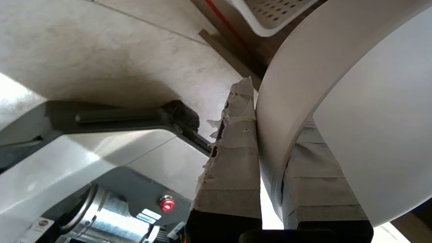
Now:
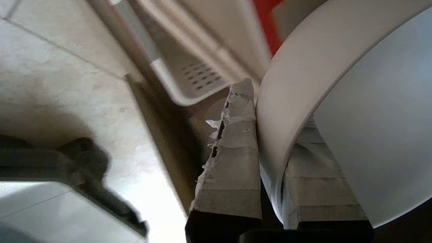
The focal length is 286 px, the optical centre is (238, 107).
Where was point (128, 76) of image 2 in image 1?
[201, 32]
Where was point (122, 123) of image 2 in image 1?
[202, 84]
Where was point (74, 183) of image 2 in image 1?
[176, 131]
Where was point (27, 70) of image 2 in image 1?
[116, 45]
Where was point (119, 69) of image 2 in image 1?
[191, 31]
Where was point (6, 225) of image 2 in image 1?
[133, 170]
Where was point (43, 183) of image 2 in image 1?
[153, 130]
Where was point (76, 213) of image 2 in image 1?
[183, 157]
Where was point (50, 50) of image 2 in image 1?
[130, 23]
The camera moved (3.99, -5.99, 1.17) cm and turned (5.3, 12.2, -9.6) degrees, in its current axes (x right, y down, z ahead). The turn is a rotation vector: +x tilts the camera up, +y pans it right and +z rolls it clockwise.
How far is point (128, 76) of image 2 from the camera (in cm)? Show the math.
Same point in image 1: (201, 32)
Lens distortion: small
Without the rotation = (201, 32) rotated by (-5.3, -12.2, 9.6) degrees = (150, 46)
Parallax in y = 46 - 76 = -30 px
Pixels from centre = 46 - 107 = -61 px
Depth = (focal length · move down - pixels from centre · move ahead) / parallax = (286 · (-5.99) - (-61) · 1.17) / (-30) = (-1713.14 - (-71.37)) / (-30) = -1641.77 / (-30) = 54.7 cm
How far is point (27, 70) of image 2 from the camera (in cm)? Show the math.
Same point in image 1: (116, 45)
Lens distortion: small
Without the rotation = (116, 45) rotated by (-5.3, -12.2, 9.6) degrees = (51, 40)
Parallax in y = 40 - 70 = -30 px
Pixels from centre = 40 - 107 = -67 px
Depth = (focal length · move down - pixels from centre · move ahead) / parallax = (286 · (-5.99) - (-67) · 1.17) / (-30) = (-1713.14 - (-78.39)) / (-30) = -1634.75 / (-30) = 54.5 cm
